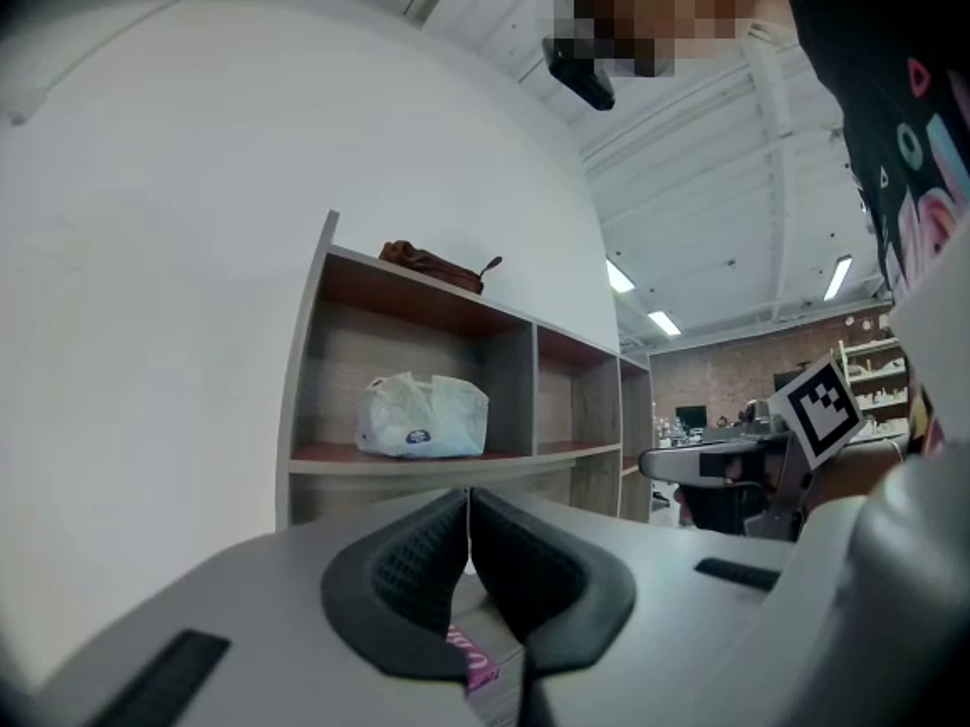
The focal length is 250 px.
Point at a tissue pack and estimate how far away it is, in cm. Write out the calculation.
Position in the image: (420, 418)
Opposite edges: (420, 457), (425, 380)
Size in pixels = √((425 - 420)² + (457 - 380)²) = 77 px
Physical size ≈ 8.9 cm
Distance = focal length × physical size / size in pixels = 250 × 8.9 / 77 = 28.9 cm
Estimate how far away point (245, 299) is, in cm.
27.8
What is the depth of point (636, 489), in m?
0.624
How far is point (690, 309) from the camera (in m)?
3.138
